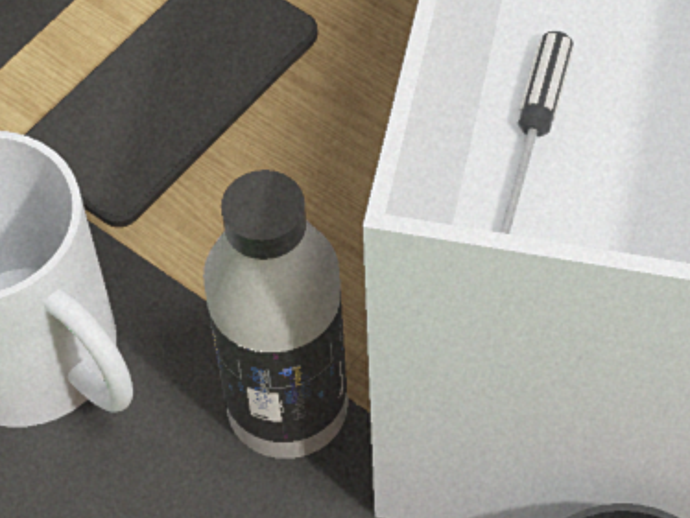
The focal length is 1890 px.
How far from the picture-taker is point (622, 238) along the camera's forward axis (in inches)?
33.00

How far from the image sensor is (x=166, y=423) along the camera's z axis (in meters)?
0.801

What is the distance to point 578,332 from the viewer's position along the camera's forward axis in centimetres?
61.5

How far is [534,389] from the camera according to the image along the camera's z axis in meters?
0.654

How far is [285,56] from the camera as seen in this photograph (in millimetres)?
891

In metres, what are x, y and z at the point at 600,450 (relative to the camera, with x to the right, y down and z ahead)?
(0.092, 0.069, 0.682)

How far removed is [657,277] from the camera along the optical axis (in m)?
0.577

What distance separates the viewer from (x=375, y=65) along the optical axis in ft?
2.943

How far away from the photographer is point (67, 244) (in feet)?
2.381

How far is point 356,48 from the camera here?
35.53 inches
